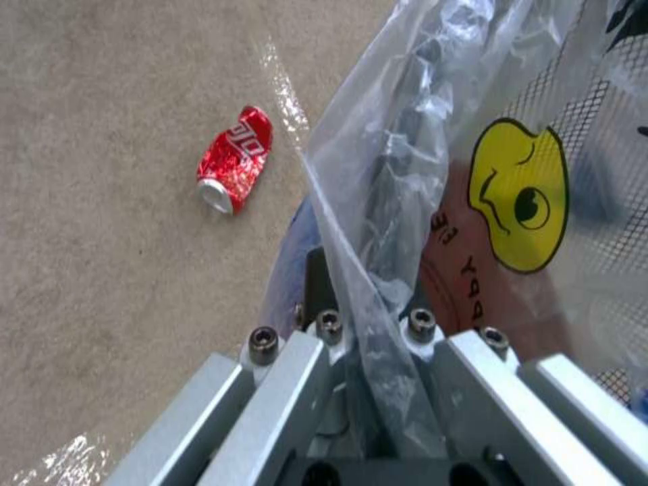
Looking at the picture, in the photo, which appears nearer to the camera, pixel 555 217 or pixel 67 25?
pixel 555 217

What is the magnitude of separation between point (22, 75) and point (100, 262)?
241 millimetres

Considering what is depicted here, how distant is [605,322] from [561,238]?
0.044 m

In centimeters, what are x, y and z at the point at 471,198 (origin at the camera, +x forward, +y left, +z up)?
(19.6, -8.7, 2.0)

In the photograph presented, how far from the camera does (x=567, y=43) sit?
14.7 centimetres

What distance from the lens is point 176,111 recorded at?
50.3 cm

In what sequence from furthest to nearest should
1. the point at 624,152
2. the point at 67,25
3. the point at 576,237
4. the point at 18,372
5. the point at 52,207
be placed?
the point at 67,25 > the point at 52,207 > the point at 18,372 > the point at 576,237 > the point at 624,152

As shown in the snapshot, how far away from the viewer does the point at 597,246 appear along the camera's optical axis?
181 millimetres

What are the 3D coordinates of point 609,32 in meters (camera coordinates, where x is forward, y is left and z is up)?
(0.137, -0.119, 0.066)

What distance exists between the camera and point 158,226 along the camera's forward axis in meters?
0.441

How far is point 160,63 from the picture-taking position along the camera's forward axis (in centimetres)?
52.2

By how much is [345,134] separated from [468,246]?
0.409 ft

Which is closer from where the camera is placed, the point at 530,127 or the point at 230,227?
the point at 530,127

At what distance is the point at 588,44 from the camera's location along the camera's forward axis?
5.68 inches

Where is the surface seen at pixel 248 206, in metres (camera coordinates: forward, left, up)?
(0.488, 0.113, 0.041)

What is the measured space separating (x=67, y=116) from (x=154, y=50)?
0.151 meters

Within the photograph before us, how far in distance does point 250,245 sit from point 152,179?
0.498 feet

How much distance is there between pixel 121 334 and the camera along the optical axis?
39.0 centimetres

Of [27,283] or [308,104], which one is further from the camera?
[308,104]

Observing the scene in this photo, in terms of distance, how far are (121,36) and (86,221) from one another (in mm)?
247

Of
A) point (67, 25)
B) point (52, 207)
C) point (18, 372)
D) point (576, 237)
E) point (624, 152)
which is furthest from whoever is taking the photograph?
point (67, 25)

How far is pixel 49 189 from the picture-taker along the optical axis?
1.366 ft

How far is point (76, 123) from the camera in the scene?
453mm
